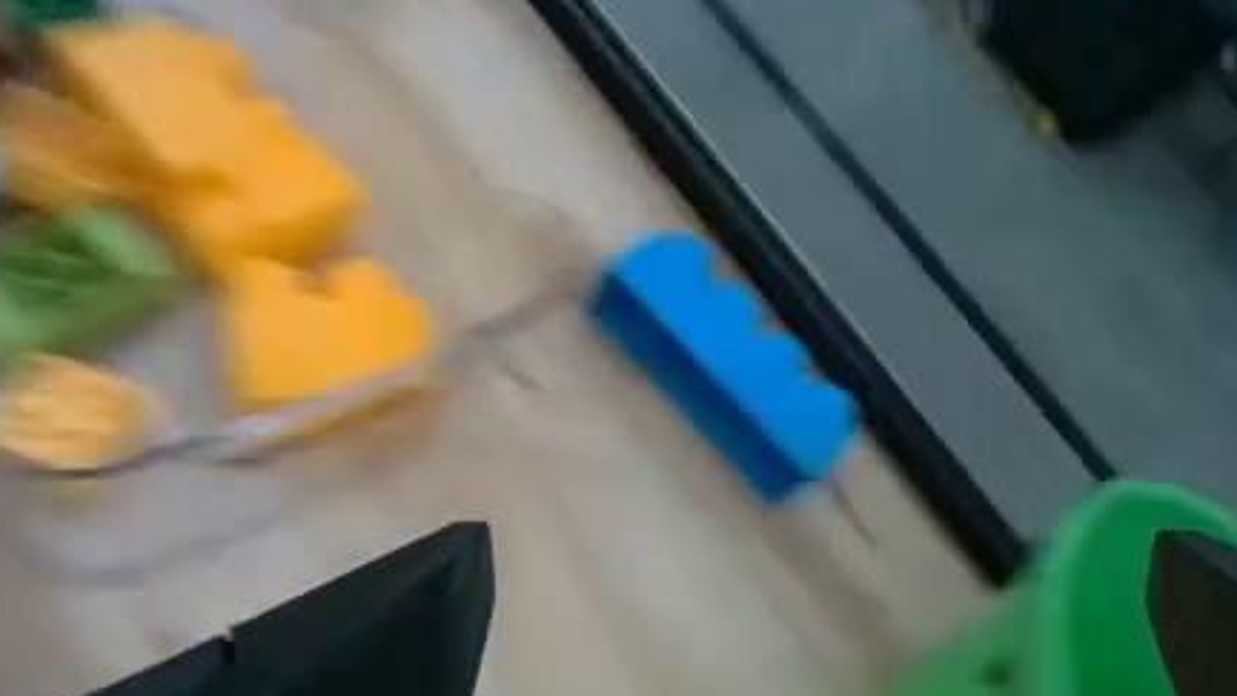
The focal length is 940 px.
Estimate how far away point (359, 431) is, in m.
0.337
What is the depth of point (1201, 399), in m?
2.451
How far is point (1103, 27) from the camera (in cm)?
260.8
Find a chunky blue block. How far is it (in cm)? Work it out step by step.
Position in the image: (685, 319)
Endpoints: (625, 255), (829, 471)
Span in the image = √((829 - 625)² + (471 - 255)²) = 297 px
Actual span ≈ 12.9 cm
Distance from the camera = focal length × actual span / span in the image = 940 × 12.9 / 297 = 40.8 cm
